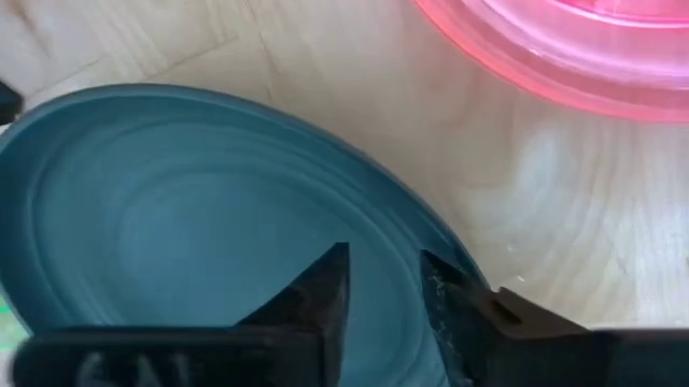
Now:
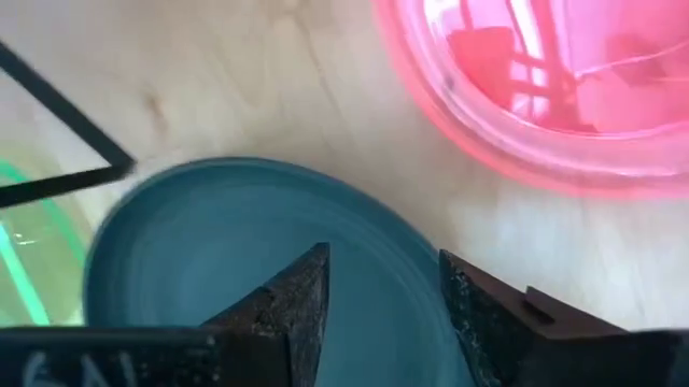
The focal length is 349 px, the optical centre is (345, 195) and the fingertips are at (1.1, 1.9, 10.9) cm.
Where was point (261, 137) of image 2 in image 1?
[180, 52]
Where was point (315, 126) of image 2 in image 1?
[253, 32]
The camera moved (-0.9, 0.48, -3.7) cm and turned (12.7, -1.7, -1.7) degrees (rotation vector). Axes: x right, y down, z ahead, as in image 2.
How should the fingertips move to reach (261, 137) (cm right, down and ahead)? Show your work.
Same point in image 1: (180, 52)
Lens distortion: small
With the camera's turn undone = (180, 52) rotated by (-12.7, 1.7, 1.7) degrees = (205, 133)
Disparity in x = 205 - 261 = -56 px
Pixels from centre = 205 - 345 = -140 px
Depth = (focal length × move right - pixels from centre × move ahead) / disparity = (349 × (-0.9) - (-140) × (-3.7)) / (-56) = (-314.1 - 518) / (-56) = -832.1 / (-56) = 14.9 cm
Right of the camera = (x - centre x) × depth / focal length = (261 - 345) × 14.9 / 349 = -3.6 cm
Down from the camera = (y - centre y) × depth / focal length = (137 - 195) × 14.9 / 349 = -2.5 cm
Offset = (right, down, depth) - fingertips = (-3.6, -2.5, 14.9) - (1.1, 1.9, 10.9) = (-4.7, -4.4, 4.0) cm
If I closed now, would that point be between the fingertips? no
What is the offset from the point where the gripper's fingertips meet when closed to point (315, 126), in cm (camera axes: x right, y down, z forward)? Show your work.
Same point in image 1: (253, 32)
Lens distortion: small
With the camera's turn undone = (253, 32) rotated by (-12.7, 1.7, 1.7) degrees = (274, 117)
Disparity in x = 274 - 315 = -41 px
Pixels from centre = 274 - 345 = -71 px
Depth = (focal length × move right - pixels from centre × move ahead) / disparity = (349 × (-0.9) - (-71) × (-3.7)) / (-41) = (-314.1 - 262.7) / (-41) = -576.8 / (-41) = 14.1 cm
Right of the camera = (x - centre x) × depth / focal length = (315 - 345) × 14.1 / 349 = -1.2 cm
Down from the camera = (y - centre y) × depth / focal length = (126 - 195) × 14.1 / 349 = -2.8 cm
Offset = (right, down, depth) - fingertips = (-1.2, -2.8, 14.1) - (1.1, 1.9, 10.9) = (-2.3, -4.7, 3.2) cm
If I closed now, would that point be between the fingertips? no
